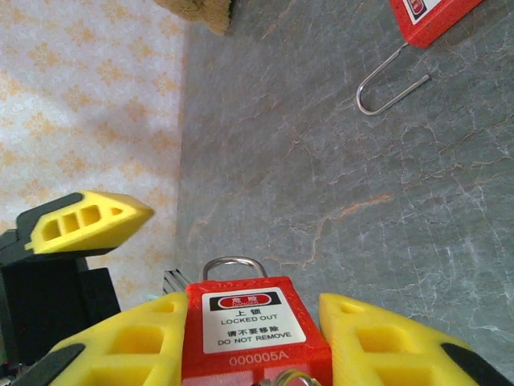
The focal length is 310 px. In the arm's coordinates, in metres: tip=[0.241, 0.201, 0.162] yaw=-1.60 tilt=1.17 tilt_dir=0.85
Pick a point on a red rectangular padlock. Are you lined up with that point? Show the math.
Red rectangular padlock: pixel (252, 331)
Going straight down, the gripper lands at: (261, 308)
Offset right in the image ≈ 0.008 m, ignoring height (the point only appears left of the landing spot because of the viewpoint)
Offset up in the image ≈ -0.004 m
Image right, in the arm's axes = (cos(yaw), sin(yaw)) = (cos(-1.60), sin(-1.60)) = (-0.029, -1.000)
Image up, in the arm's axes = (-sin(yaw), cos(yaw)) = (1.000, -0.029)
Move = offset right · image right + offset up · image up = 0.008 · (-0.029, -1.000) + (-0.004) · (1.000, -0.029) = (-0.004, -0.008) m
New position = tip + move = (0.241, 0.201) + (-0.004, -0.008) = (0.237, 0.193) m
Length of the move = √((-0.004)² + (-0.008)²) = 0.009 m
Lined up (within 0.02 m)? 0.009 < 0.02, so yes
